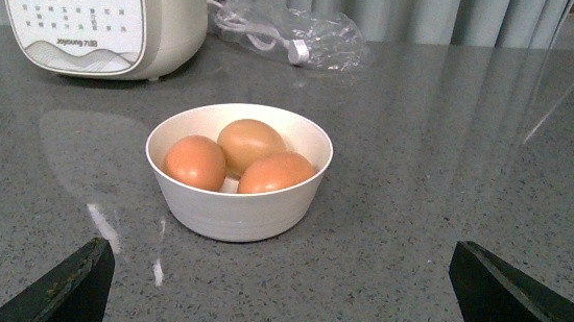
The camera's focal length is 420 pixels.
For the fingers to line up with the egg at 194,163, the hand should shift 3.8cm left.
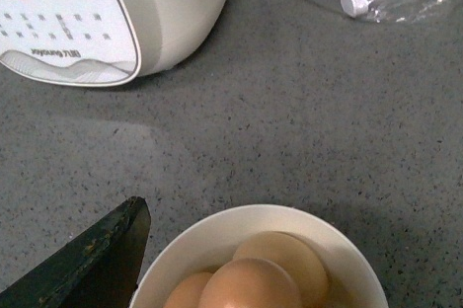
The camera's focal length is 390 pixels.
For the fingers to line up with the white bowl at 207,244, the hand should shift 4.2cm left.
